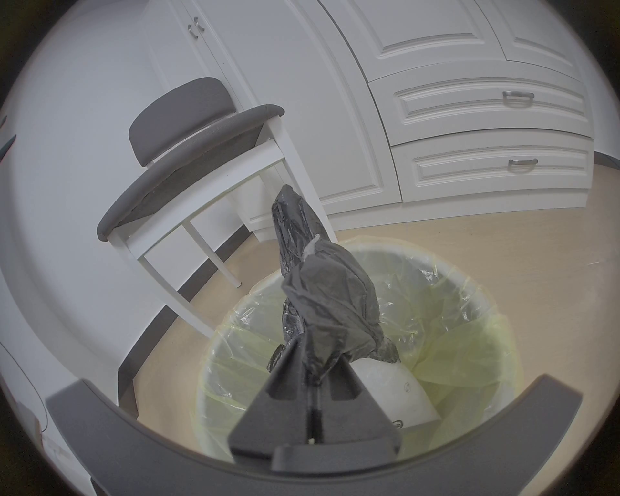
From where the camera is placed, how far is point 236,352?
0.482 feet

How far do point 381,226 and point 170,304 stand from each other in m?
0.653

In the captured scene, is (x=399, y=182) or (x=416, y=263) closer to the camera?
(x=416, y=263)

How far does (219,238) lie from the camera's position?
990 millimetres

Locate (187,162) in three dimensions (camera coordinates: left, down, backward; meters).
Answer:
(0.174, -0.122, -0.188)

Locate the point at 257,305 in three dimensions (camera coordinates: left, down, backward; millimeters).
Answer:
(59, 65, -178)

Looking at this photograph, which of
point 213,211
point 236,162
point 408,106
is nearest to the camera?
point 236,162

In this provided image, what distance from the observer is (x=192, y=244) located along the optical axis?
2.789ft

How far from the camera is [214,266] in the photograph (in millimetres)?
941

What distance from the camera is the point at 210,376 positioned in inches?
4.44

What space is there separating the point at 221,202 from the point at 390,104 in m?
1.050

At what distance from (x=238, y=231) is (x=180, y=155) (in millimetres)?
968

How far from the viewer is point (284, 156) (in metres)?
0.260

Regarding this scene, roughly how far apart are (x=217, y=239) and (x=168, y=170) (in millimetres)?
893

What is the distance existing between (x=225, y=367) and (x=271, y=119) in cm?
33.8

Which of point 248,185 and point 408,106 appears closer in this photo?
point 408,106

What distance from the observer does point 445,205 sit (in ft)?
1.412

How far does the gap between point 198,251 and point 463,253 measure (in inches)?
46.57

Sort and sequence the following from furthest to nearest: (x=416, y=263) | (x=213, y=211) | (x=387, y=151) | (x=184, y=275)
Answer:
(x=213, y=211) → (x=184, y=275) → (x=387, y=151) → (x=416, y=263)

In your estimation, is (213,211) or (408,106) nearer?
(408,106)

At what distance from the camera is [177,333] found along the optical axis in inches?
23.59

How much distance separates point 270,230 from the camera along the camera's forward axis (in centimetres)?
87.4

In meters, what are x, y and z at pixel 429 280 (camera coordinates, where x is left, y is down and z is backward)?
(-0.092, 0.025, -0.111)
